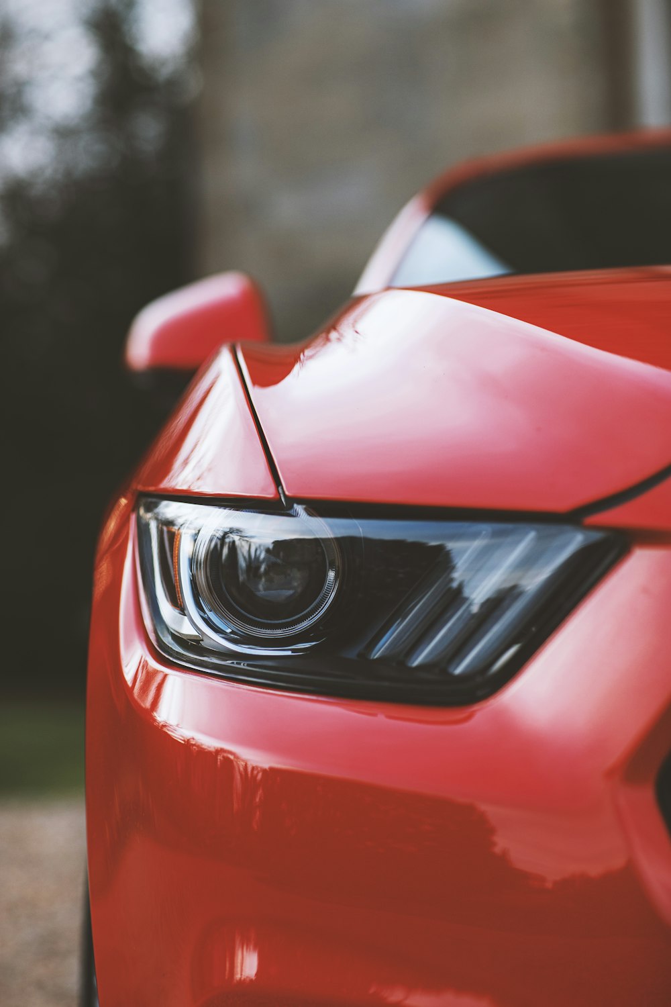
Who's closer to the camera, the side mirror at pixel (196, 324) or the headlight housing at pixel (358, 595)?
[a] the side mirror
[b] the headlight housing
b
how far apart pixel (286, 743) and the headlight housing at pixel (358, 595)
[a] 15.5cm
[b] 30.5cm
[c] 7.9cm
a
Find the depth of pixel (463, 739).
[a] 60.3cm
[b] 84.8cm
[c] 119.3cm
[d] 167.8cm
c
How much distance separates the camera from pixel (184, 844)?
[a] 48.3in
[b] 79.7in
a
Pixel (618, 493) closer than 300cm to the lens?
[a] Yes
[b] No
a
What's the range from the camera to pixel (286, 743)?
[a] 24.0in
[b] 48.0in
b
